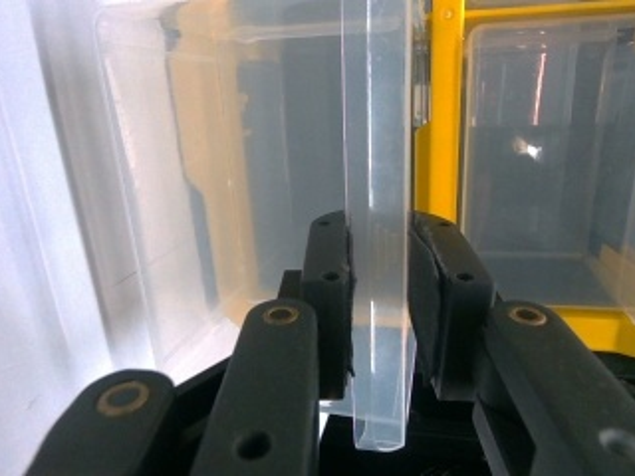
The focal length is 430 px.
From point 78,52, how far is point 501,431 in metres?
0.158

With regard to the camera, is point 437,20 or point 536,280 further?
point 536,280

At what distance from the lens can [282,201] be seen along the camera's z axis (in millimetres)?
193

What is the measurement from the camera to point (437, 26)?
0.157 metres

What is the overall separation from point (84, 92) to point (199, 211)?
0.237ft

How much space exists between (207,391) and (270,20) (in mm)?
153

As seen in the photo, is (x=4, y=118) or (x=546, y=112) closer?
(x=4, y=118)

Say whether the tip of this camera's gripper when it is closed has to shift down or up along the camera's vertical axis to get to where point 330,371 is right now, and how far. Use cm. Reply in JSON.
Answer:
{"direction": "down", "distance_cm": 1.8}

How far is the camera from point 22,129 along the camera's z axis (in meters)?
0.125

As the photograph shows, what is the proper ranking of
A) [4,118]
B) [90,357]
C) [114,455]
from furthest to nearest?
[90,357] → [4,118] → [114,455]

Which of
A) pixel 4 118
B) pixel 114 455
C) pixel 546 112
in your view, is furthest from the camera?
pixel 546 112

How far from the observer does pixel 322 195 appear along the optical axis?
190 millimetres

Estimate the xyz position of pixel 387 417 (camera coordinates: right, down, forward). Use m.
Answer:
(0.016, 0.040, 0.095)

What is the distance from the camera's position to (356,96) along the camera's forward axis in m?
0.081

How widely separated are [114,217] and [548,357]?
0.481 feet

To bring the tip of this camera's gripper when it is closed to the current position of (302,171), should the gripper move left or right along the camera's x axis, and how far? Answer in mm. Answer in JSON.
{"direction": "left", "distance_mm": 22}

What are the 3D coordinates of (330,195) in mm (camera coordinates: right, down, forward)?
(6, -19, 189)

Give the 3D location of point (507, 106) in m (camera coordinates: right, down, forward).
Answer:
(0.092, -0.064, 0.202)

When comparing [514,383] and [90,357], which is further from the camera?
[90,357]

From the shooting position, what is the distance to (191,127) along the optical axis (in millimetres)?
191

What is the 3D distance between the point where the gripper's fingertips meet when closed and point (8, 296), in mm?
100

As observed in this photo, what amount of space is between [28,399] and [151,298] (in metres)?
0.058

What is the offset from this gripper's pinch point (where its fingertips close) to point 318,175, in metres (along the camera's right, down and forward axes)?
(-0.015, -0.033, 0.075)

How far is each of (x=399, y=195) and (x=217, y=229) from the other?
0.438 ft

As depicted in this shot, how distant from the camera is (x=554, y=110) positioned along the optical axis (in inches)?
7.79

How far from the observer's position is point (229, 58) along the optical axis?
0.596 feet

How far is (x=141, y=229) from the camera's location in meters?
0.173
